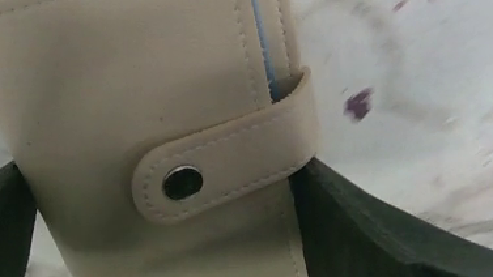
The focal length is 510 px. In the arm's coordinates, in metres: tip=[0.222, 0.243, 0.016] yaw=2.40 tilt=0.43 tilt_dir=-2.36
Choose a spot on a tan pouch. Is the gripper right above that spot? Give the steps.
Tan pouch: pixel (143, 86)
Where the gripper would land: (169, 170)
Error right in the image ~ -0.004 m
Error up in the image ~ 0.036 m
Image right, in the arm's axes = (cos(yaw), sin(yaw)) = (cos(2.40), sin(2.40)) = (-0.737, 0.675)
Image up, in the arm's axes = (-sin(yaw), cos(yaw)) = (-0.675, -0.737)
Move = error right * image right + error up * image up = -0.004 * (-0.737, 0.675) + 0.036 * (-0.675, -0.737) = (-0.021, -0.029) m
Target = tip + move = (0.222, 0.243) + (-0.021, -0.029) = (0.201, 0.214) m
Length of the move = sqrt((-0.021)**2 + (-0.029)**2) = 0.036 m
Lined up (within 0.02 m)? 0.036 >= 0.02, so no
